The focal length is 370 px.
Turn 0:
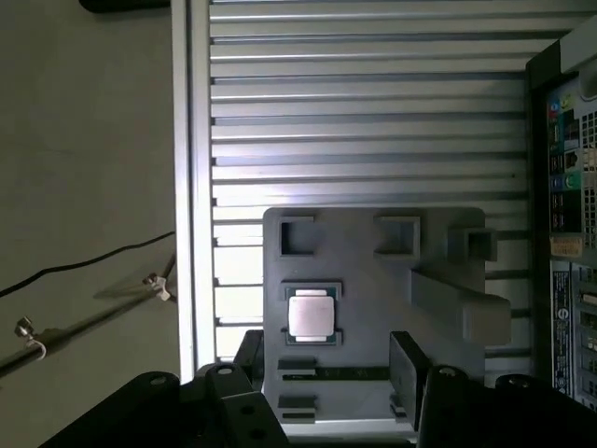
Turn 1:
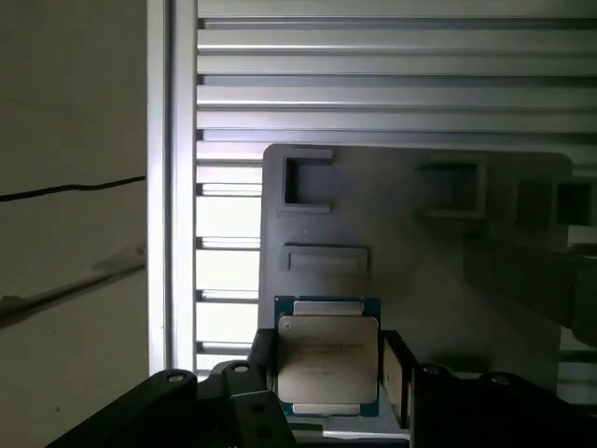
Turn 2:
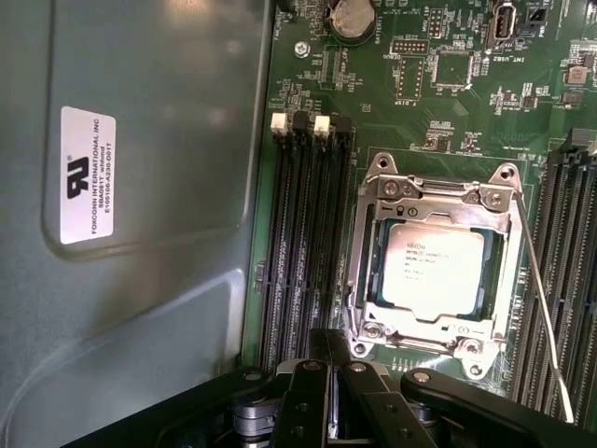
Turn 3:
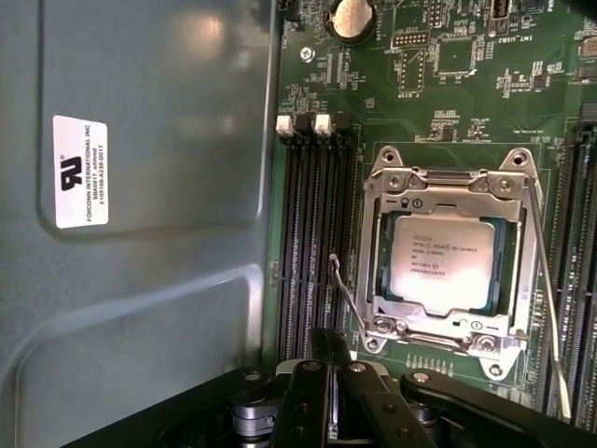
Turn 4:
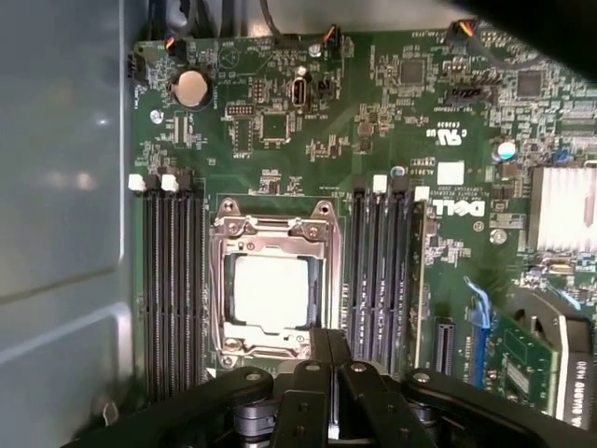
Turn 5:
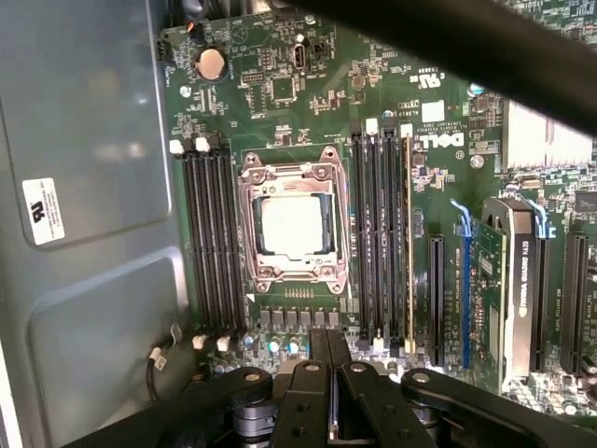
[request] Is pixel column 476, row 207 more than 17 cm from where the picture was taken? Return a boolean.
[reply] True
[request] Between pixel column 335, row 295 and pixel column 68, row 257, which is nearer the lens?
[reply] pixel column 68, row 257
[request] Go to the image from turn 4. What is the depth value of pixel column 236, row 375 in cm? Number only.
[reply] 10.9
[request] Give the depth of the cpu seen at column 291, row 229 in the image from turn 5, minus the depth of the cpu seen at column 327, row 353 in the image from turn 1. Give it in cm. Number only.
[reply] 10.5
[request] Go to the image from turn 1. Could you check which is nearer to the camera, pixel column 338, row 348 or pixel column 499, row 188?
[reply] pixel column 338, row 348
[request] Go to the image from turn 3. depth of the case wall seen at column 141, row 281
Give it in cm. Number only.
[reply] 12.9
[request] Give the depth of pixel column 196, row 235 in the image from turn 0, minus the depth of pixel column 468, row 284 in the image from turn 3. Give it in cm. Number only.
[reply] 20.0
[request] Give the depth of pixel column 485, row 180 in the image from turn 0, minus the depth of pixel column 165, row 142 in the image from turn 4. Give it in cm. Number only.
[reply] 14.5
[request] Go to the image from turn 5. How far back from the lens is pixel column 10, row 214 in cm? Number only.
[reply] 15.6
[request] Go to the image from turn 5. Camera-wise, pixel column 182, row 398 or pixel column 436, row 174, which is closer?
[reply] pixel column 182, row 398
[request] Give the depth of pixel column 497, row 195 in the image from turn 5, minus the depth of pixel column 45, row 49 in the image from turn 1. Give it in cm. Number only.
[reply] -85.0
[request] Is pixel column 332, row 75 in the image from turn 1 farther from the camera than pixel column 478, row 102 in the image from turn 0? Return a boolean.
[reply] False
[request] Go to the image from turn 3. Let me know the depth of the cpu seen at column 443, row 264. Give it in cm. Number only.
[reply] 16.9
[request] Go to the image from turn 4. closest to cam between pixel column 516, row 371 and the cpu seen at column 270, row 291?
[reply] pixel column 516, row 371
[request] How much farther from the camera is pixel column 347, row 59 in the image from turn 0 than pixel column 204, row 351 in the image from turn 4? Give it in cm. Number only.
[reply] 12.9
